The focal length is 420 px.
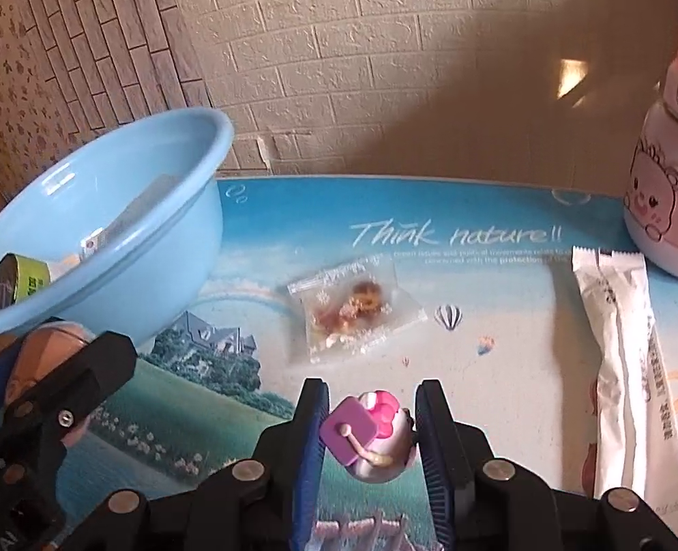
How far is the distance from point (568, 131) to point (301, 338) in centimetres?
68.9

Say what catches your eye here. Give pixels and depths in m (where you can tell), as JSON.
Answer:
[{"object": "clear snack packet", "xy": [352, 308]}, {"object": "basin", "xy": [96, 250]}, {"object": "long white sachet", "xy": [627, 373], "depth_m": 0.166}, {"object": "picture-printed tabletop", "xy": [470, 250], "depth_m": 0.273}]

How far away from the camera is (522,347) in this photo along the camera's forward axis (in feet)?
0.69

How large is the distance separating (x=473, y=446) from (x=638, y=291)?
189mm

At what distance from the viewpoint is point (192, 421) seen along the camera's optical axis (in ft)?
0.71

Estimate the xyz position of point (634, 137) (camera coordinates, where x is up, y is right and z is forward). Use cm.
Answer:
(26.6, 55.0, 61.3)

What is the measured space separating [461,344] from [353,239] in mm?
119

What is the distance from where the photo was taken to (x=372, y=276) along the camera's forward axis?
254 millimetres

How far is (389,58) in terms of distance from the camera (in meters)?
0.70

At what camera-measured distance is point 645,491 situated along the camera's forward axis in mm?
129

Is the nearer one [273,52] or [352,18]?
[352,18]

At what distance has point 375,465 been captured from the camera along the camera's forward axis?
0.10 meters

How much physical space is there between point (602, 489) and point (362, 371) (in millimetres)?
138

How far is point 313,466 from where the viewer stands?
3.52 inches

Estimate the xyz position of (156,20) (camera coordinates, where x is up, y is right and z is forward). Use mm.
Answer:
(581, -429, 761)

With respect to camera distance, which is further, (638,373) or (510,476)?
(638,373)

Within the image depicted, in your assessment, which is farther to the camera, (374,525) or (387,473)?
(374,525)

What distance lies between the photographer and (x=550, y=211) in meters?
0.29
